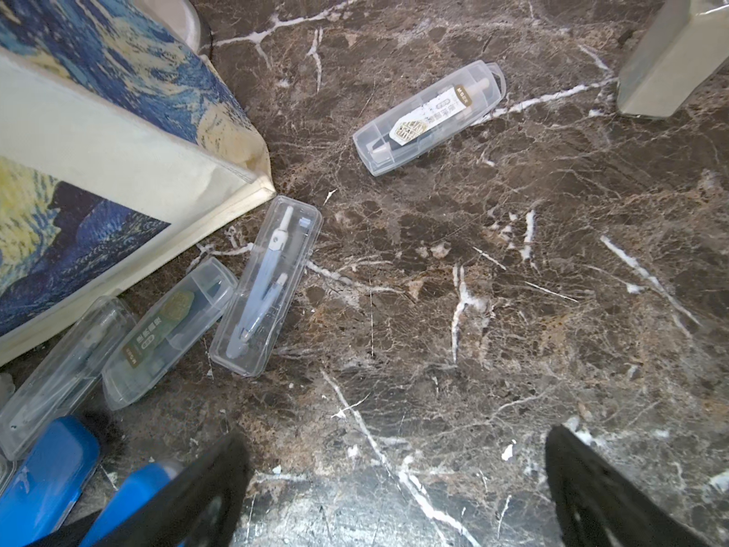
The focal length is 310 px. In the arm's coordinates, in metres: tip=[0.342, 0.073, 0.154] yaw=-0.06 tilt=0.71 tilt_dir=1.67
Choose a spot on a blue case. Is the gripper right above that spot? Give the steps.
Blue case: at (38, 494)
Going straight down, the gripper lands at: (421, 390)
Gap right in the picture ≈ -0.298 m
Gap up in the picture ≈ -0.076 m
Picture right, in the arm's axes = (cos(yaw), sin(yaw)) = (cos(-0.06), sin(-0.06)) = (0.998, -0.060)
Picture up, in the arm's axes = (-sin(yaw), cos(yaw)) = (0.060, 0.998)
Move = gap right * picture right + gap up * picture up = -0.298 * (0.998, -0.060) + (-0.076) * (0.060, 0.998) = (-0.302, -0.058) m
Target = tip + move = (0.342, 0.073) + (-0.302, -0.058) = (0.040, 0.015) m
Length of the move = sqrt((-0.302)^2 + (-0.058)^2) = 0.308 m
Lined up (within 0.02 m)? 0.308 >= 0.02, so no
